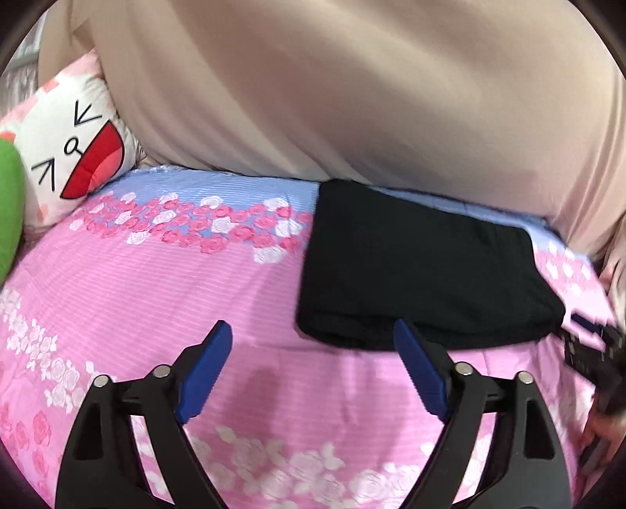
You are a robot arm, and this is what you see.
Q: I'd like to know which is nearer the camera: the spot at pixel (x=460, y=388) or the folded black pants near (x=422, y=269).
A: the spot at pixel (x=460, y=388)
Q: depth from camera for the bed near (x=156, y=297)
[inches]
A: about 7.9 inches
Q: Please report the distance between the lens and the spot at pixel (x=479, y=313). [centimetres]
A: about 16.2 centimetres
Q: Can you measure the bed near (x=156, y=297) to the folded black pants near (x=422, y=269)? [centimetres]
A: about 25.3 centimetres
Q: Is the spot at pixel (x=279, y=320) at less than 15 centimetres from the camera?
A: no
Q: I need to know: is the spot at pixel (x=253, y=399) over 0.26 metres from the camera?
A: no
